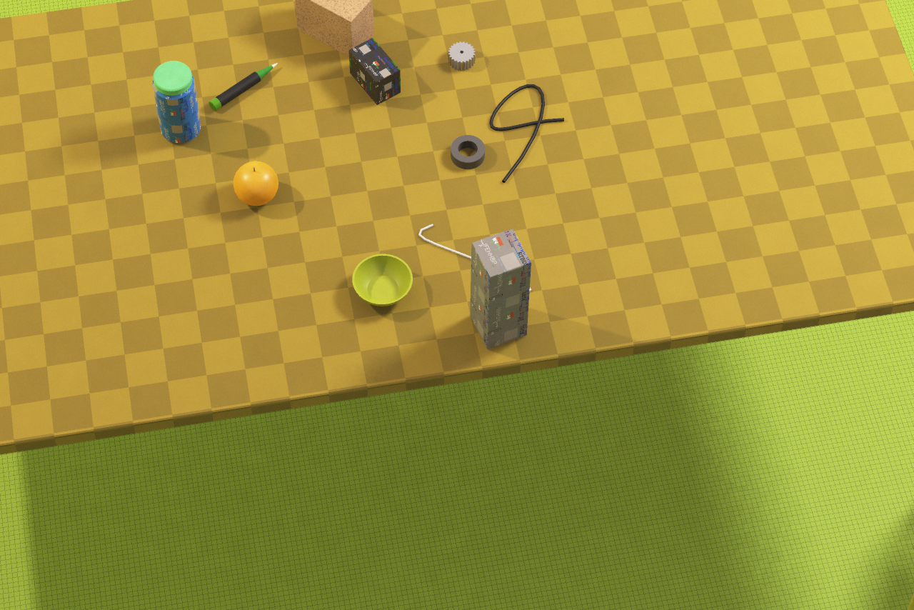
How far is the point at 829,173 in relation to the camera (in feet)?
11.877

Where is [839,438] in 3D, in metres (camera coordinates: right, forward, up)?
(0.724, 4.195, -0.252)

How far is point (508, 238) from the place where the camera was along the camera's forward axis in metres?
3.302

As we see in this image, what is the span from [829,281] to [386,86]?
79.3cm

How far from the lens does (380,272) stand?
3.501m

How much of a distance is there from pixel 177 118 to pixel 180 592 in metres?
0.929

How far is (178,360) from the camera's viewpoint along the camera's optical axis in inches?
134.59

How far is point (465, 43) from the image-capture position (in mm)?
3734

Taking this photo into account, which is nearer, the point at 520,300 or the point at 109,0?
the point at 520,300

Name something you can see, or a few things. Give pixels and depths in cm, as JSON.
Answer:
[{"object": "box", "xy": [500, 288], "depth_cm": 330.0}]

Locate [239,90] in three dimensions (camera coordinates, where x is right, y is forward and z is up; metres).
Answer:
(-0.362, 3.686, 0.357)

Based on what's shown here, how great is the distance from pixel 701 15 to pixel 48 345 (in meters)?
1.248

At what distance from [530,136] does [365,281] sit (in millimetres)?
395

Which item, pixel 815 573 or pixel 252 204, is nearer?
pixel 252 204

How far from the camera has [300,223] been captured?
356.0 centimetres

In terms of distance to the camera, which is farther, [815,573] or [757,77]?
[815,573]

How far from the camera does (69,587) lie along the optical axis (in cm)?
401.6

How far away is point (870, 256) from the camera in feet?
11.590
